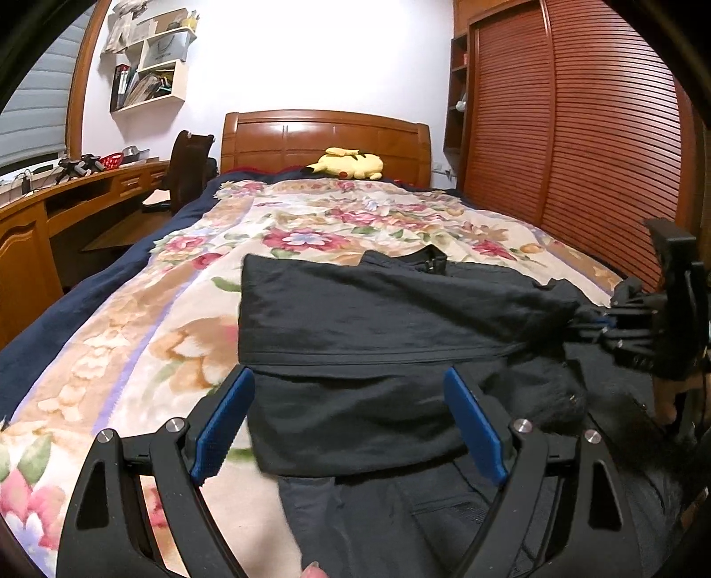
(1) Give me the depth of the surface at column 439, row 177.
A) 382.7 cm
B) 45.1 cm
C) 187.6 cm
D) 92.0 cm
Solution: C
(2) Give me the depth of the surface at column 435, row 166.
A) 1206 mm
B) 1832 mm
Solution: B
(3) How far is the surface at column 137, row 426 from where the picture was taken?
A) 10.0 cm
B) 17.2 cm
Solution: B
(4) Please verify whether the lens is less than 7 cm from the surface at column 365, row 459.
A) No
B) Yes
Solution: A
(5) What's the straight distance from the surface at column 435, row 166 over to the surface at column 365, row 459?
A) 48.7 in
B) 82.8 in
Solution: B
